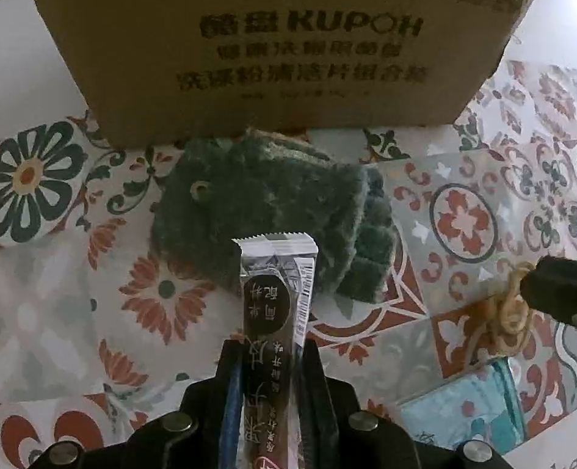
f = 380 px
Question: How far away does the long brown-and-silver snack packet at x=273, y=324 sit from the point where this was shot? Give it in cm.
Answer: 10.9 cm

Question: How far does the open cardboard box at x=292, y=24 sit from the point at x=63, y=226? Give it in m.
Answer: 0.177 m

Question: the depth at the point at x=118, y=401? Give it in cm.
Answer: 17.4 cm

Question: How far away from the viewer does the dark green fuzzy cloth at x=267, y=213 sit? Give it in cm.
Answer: 18.1 cm

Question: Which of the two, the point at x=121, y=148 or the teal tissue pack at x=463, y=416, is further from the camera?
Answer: the point at x=121, y=148

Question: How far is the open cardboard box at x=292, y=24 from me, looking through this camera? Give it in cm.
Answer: 15.0 cm

